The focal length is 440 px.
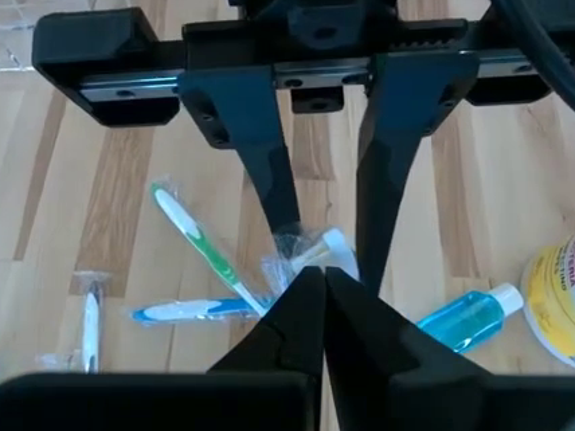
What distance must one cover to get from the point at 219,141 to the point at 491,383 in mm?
144

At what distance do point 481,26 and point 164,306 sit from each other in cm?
28.9

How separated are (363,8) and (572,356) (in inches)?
12.47

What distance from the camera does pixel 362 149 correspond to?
14.4 centimetres

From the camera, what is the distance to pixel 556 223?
389 mm

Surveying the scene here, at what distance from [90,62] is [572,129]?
0.453 metres

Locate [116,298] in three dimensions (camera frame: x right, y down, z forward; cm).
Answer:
(-13.7, 6.7, 34.8)

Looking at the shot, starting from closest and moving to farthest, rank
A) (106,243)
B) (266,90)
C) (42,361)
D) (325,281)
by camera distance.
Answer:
(325,281), (266,90), (42,361), (106,243)

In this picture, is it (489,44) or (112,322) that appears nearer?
(489,44)

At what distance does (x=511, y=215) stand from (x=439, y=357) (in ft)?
1.223

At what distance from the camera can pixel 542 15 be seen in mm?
123

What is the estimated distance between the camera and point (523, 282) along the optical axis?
0.359 metres

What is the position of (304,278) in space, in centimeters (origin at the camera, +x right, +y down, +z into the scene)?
(0.4, 1.4, 9.7)

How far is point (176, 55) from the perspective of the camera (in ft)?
0.486

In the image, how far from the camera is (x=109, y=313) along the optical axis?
343 mm

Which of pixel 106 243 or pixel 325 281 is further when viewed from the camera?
pixel 106 243

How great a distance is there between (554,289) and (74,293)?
1.196 feet

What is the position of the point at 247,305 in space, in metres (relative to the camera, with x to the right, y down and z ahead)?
(-0.031, 0.071, 0.344)

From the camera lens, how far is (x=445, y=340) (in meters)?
0.334

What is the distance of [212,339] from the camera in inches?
13.36

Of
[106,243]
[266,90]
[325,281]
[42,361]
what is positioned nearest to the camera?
[325,281]

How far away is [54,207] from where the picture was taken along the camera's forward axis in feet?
1.229
